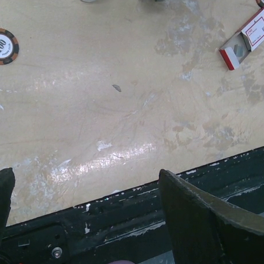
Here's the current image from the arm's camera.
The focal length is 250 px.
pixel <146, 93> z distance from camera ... 35.0 cm
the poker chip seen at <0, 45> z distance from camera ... 26.2 cm
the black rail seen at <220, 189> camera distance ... 42.0 cm
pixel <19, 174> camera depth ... 28.4 cm
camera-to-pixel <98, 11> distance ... 31.0 cm
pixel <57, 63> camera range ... 29.3 cm
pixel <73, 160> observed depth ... 31.2 cm
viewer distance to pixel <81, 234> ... 32.1 cm
